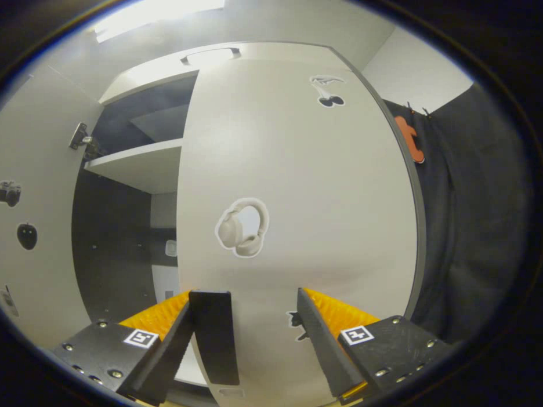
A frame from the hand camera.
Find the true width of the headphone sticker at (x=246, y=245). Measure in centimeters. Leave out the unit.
4.2
